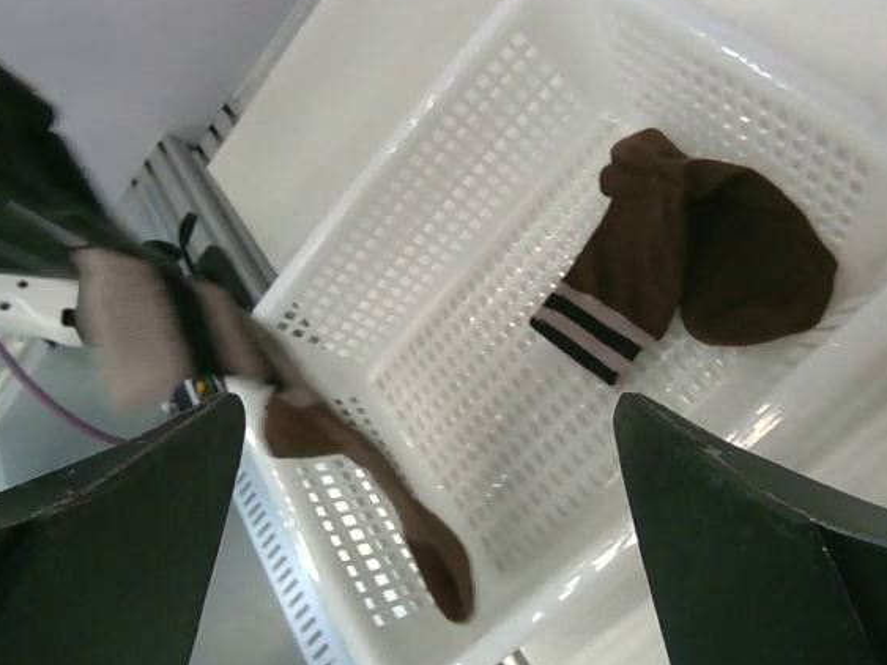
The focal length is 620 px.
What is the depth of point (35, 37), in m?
0.60
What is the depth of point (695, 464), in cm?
10.4
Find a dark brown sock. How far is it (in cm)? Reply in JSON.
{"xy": [306, 430], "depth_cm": 16.6}
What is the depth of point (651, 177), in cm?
34.9
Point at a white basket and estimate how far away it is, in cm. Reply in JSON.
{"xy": [404, 304], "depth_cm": 45.7}
